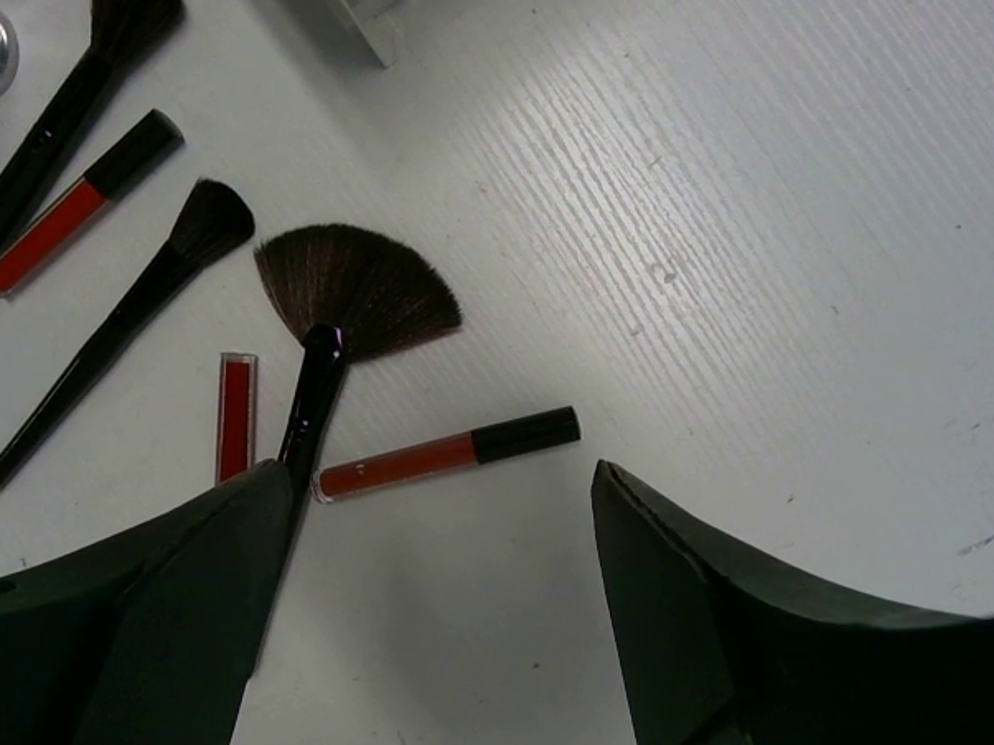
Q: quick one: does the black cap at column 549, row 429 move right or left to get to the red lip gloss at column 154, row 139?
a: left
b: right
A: a
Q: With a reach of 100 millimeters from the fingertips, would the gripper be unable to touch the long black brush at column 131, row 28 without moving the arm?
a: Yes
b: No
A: a
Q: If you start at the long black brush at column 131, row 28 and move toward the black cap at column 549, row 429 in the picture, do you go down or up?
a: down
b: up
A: a
